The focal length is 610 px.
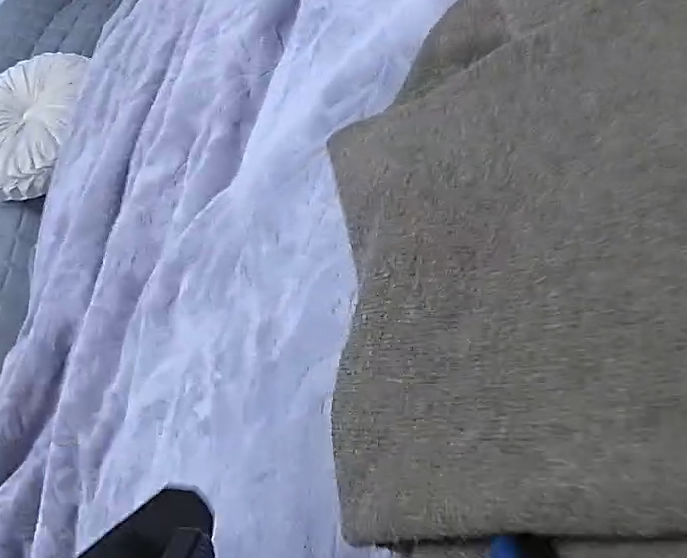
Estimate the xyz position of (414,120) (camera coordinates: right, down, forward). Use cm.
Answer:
(2.0, -4.6, 16.9)

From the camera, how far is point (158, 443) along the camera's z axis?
34.9cm

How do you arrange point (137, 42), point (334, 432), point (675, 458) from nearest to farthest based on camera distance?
point (675, 458), point (334, 432), point (137, 42)

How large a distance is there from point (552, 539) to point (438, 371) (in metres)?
0.047

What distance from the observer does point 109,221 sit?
761 mm

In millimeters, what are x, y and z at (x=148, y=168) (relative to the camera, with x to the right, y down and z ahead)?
(-204, -122, 613)

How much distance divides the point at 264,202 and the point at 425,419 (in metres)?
0.186

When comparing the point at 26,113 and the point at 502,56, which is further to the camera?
the point at 26,113

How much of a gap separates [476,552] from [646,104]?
0.325 ft

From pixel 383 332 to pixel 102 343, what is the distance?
462 millimetres

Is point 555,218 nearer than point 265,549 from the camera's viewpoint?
Yes

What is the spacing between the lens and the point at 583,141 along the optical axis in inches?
4.58

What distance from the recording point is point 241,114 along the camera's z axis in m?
0.440

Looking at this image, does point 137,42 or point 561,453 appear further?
point 137,42

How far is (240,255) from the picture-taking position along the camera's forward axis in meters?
0.311

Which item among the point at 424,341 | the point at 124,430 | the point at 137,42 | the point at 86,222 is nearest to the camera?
the point at 424,341

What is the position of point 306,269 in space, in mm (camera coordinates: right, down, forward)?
(-15, -4, 240)

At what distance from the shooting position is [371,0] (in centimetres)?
25.5

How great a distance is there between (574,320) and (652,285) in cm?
1.8

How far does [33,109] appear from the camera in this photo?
114.2 cm

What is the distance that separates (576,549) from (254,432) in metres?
0.158

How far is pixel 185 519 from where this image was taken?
14.0 centimetres

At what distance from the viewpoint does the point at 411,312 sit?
15.0cm
